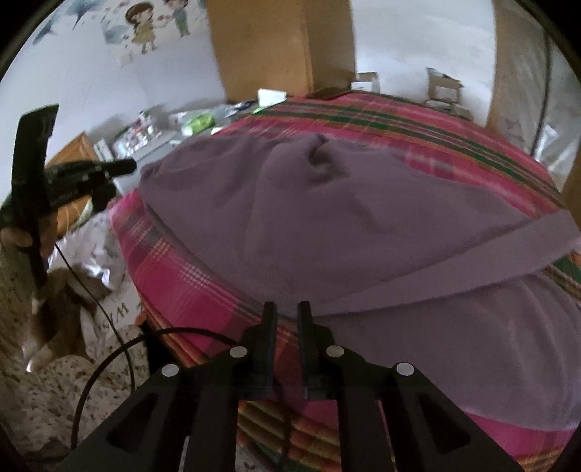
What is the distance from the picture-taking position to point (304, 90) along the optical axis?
39.80 inches

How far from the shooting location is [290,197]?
0.637 ft

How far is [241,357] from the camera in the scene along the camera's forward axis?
7.5 centimetres

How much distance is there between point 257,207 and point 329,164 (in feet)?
0.27

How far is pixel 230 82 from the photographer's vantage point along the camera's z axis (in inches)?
50.77

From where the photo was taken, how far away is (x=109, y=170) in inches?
7.01

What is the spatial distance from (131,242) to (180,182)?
102 mm

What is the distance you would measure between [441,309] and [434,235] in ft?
0.20

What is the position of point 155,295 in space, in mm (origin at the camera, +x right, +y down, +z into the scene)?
(-127, 44, 184)

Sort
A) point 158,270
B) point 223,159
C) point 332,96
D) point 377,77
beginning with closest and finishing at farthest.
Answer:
point 158,270
point 223,159
point 332,96
point 377,77

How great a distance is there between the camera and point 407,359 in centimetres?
12.0

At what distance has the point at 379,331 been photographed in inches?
5.33

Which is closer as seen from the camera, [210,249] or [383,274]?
[383,274]

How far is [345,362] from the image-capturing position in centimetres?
7.1

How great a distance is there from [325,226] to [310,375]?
12.6cm

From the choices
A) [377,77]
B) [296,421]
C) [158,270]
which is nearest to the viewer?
[296,421]

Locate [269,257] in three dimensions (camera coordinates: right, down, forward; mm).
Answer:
(-16, 7, 175)

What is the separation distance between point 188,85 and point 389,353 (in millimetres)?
1795

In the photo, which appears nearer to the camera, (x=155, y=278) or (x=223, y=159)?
(x=155, y=278)

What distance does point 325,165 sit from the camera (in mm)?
209

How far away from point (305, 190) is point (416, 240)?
4.11 inches

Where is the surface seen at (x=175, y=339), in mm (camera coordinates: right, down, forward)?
(-94, 73, 156)

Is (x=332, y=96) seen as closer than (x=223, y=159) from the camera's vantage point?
No
